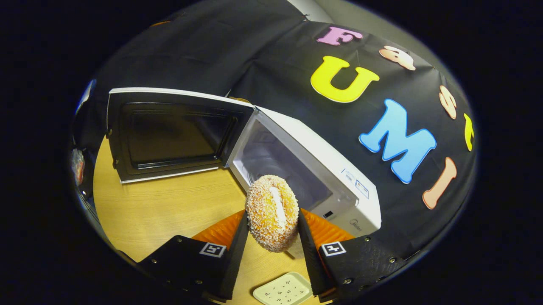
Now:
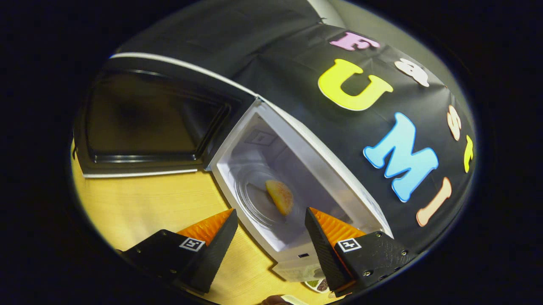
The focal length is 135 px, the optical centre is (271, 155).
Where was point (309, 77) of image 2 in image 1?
[302, 77]
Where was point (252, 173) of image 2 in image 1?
[261, 165]
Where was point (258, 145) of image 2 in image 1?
[264, 143]
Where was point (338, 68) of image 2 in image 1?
[326, 65]
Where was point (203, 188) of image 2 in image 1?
[224, 181]
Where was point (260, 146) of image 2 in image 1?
[266, 144]
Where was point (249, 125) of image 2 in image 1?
[253, 129]
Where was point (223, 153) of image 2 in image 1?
[236, 152]
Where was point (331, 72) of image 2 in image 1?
[321, 70]
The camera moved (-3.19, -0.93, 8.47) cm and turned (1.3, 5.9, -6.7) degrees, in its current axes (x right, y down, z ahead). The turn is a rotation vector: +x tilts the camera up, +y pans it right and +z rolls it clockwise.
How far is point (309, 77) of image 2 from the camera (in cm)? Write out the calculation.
Same point in image 1: (302, 77)
Lens distortion: too large to triangulate
Depth by eye ≈ 54.5 cm
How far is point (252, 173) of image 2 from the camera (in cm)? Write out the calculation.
Same point in image 1: (261, 165)
Lens distortion: small
Corrected for the turn = (261, 165) rotated by (-1.3, -5.9, 6.7) degrees = (246, 166)
Shift in y = 166 − 173 = -7 px, too small to triangulate
Depth by eye ≈ 36.9 cm
